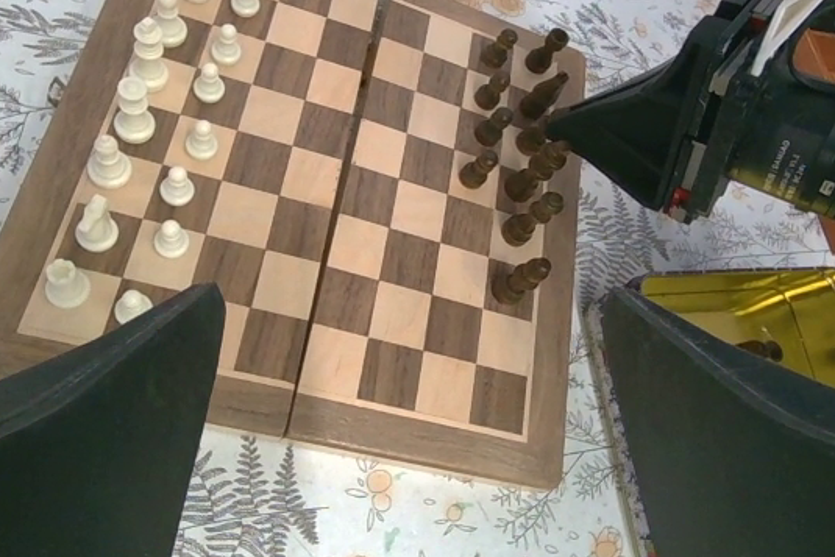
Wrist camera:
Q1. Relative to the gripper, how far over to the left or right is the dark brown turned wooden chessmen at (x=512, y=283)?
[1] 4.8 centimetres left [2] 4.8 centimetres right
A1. [2]

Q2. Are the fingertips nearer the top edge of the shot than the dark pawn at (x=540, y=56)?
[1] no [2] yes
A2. [1]

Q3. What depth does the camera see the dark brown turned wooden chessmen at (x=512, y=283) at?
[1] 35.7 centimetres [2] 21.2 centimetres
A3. [1]

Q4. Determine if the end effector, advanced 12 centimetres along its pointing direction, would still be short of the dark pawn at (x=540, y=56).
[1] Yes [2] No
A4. [1]

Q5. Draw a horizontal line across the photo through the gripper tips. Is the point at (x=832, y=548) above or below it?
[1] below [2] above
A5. [1]

